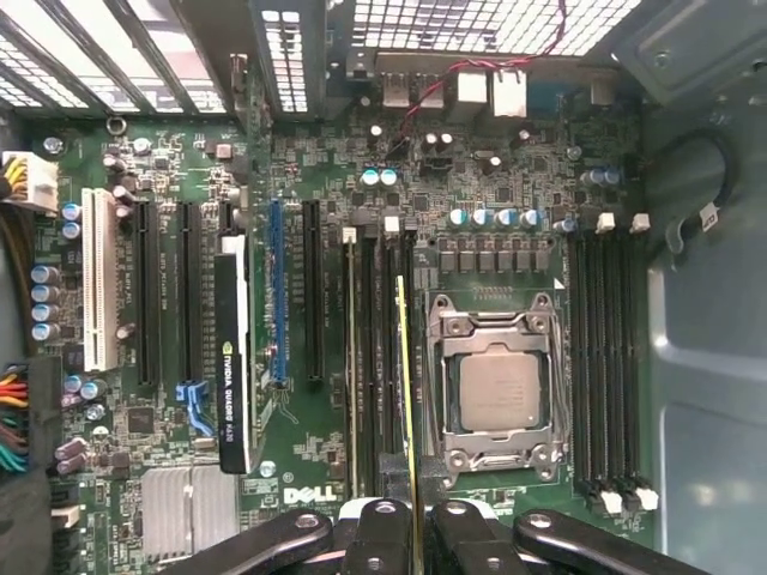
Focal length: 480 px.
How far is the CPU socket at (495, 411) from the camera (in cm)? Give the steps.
Actual span ≈ 8.4 cm
Endpoints: (492, 312), (498, 470)
Span in the image = √((498 - 492)² + (470 - 312)²) = 158 px
Depth = focal length × actual span / span in the image = 480 × 8.4 / 158 = 25.5 cm
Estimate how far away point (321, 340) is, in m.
0.242
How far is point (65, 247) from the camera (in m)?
0.229
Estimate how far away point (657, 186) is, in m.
0.258
